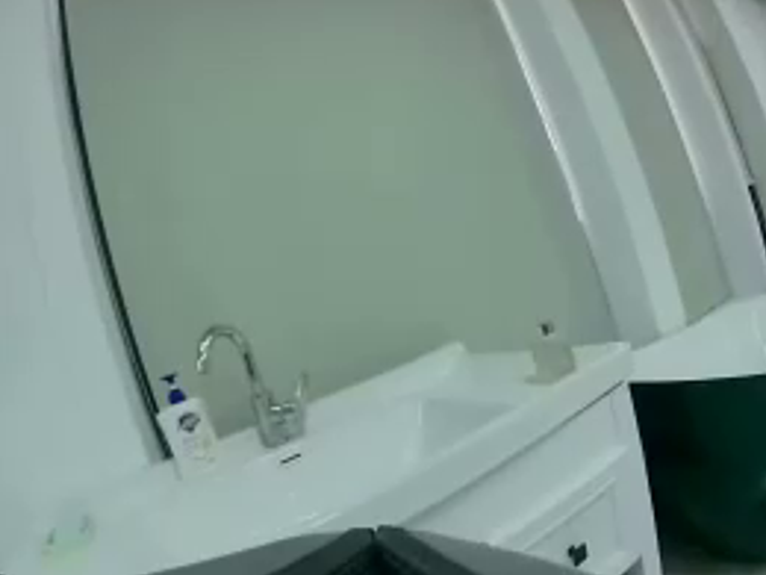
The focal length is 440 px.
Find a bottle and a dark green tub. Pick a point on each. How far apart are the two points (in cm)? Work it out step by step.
Bottle: pixel (184, 417), depth ≈ 79.6 cm
Dark green tub: pixel (746, 402), depth ≈ 73.1 cm
Gap in the image plane ≈ 110.8 cm
Depth gap = 79.6 − 73.1 = 6.5 cm
Distance = √(gap in the image plane² + depth gap²) = √(110.8² + 6.5²) = 111.0 cm
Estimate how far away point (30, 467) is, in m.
0.743
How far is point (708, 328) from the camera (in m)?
1.510
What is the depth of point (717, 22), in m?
2.192
